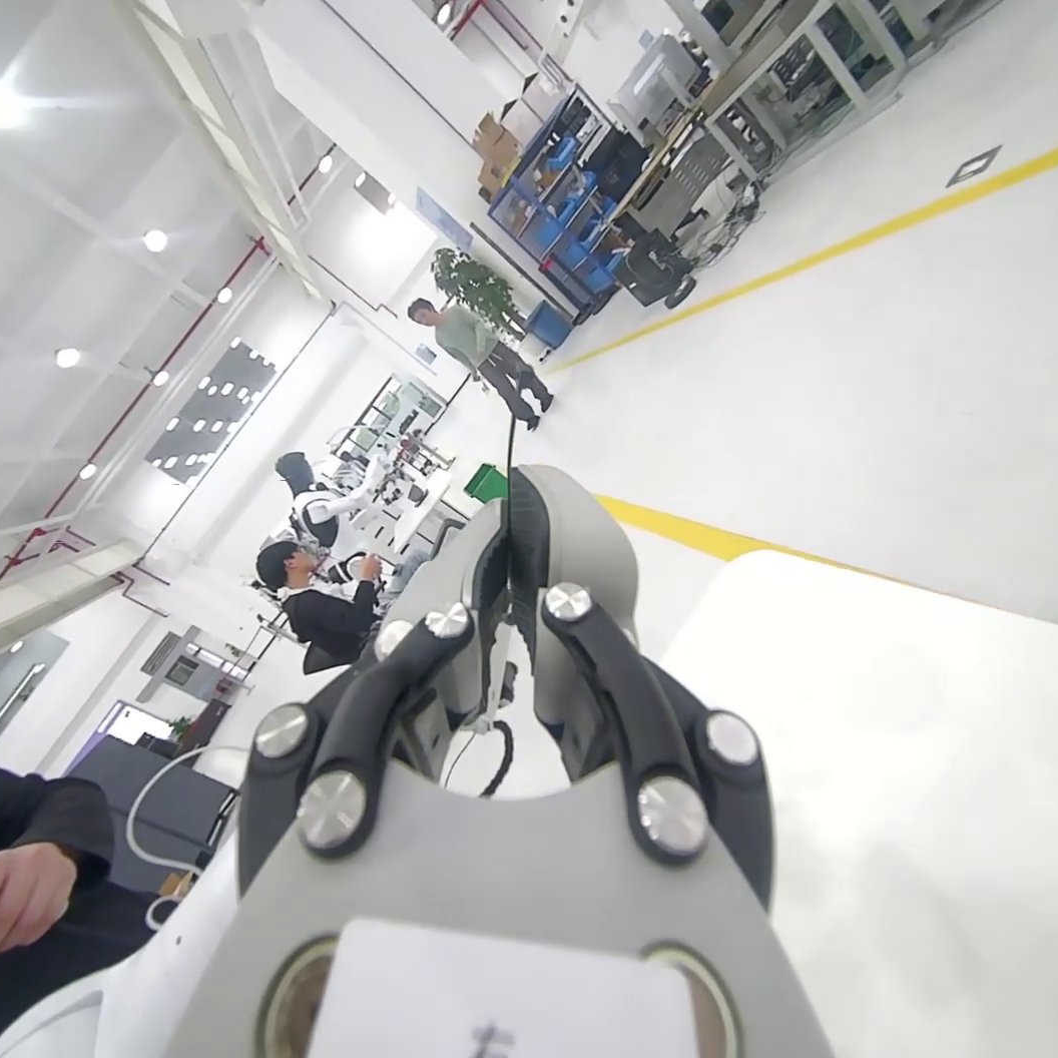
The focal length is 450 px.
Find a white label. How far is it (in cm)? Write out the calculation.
Position in the image: (509, 1003)
Edges: (327, 989), (692, 989)
Apparent span = 692 - 327 = 365 px
Actual span ≈ 3.7 cm
Distance from the camera = focal length · actual span / apparent span = 450 · 3.7 / 365 = 4.6 cm
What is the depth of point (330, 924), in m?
0.050
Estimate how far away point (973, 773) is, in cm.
27.5
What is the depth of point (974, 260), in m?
1.367
